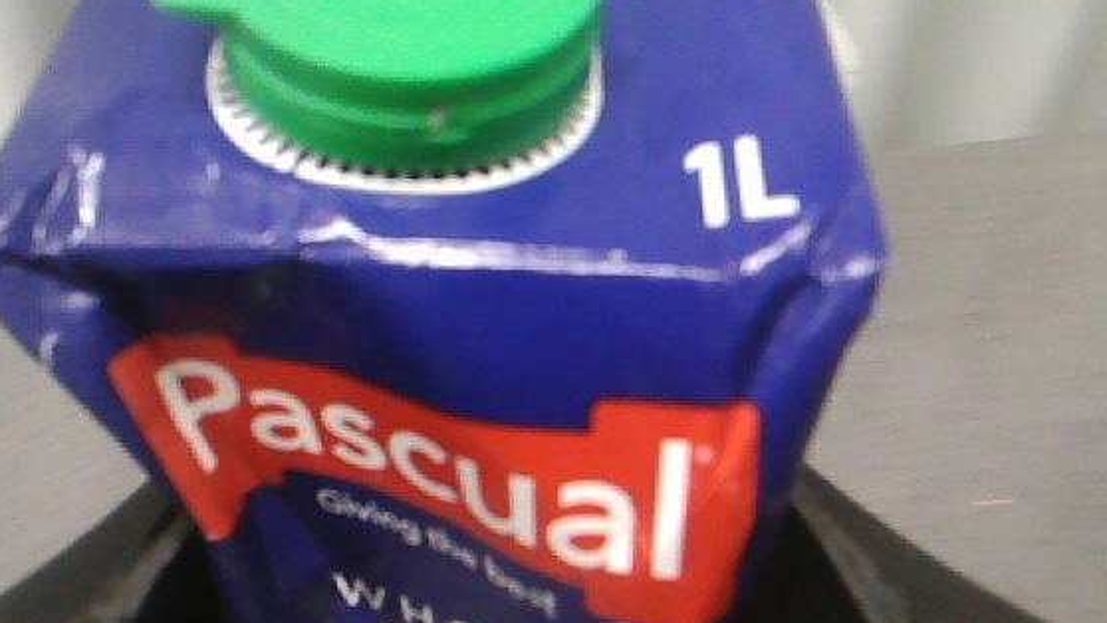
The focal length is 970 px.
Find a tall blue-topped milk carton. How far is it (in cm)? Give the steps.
Position in the image: (431, 350)
Edges: (6, 327), (858, 327)
Apparent span = 858 - 6 = 852 px
Physical span ≈ 5.7 cm
Depth = focal length × physical span / apparent span = 970 × 5.7 / 852 = 6.5 cm
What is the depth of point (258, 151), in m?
0.067
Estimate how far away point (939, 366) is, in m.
0.406
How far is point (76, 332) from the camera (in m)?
0.068
